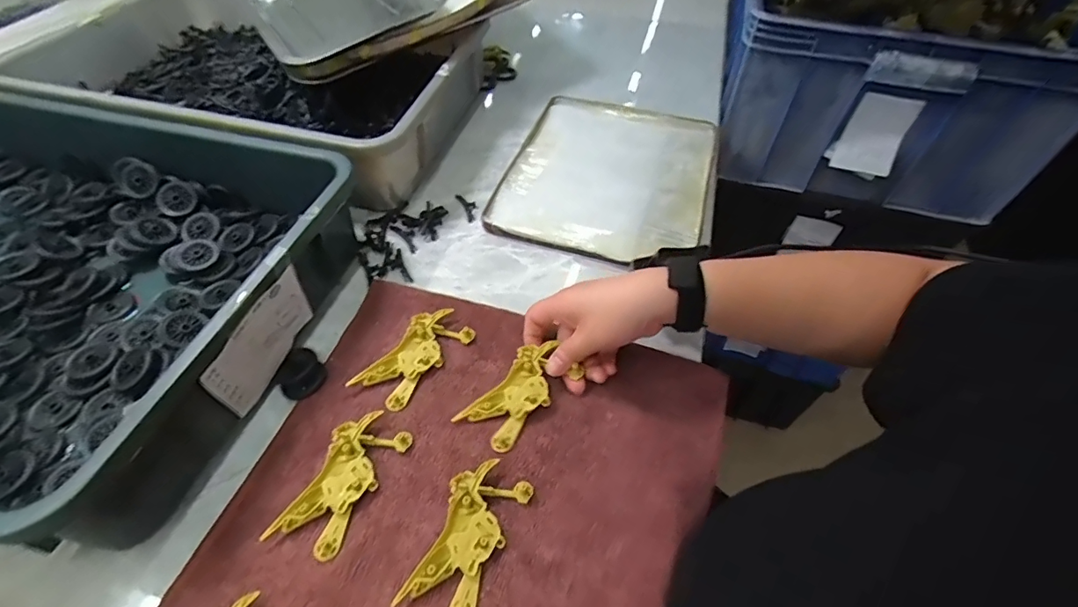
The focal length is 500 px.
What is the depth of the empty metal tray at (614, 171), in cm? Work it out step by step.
Edges: (491, 194), (711, 234)
Actual size ≈ 27.6 cm
Size in pixels = √((711 − 491)² + (234 − 194)²) = 224 px
Distance = focal length × actual size / size in pixels = 500 × 27.6 / 224 = 61.6 cm
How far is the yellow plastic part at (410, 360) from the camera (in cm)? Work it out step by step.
Edges: (386, 409), (470, 327)
Actual size ≈ 10.1 cm
Size in pixels = √((470 − 386)² + (409 − 327)²) = 117 px
Distance = focal length × actual size / size in pixels = 500 × 10.1 / 117 = 43.2 cm
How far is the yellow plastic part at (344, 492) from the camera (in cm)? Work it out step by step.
Edges: (406, 431), (317, 560)
Actual size ≈ 11.3 cm
Size in pixels = √((406 − 317)² + (560 − 431)²) = 157 px
Distance = focal length × actual size / size in pixels = 500 × 11.3 / 157 = 36.0 cm
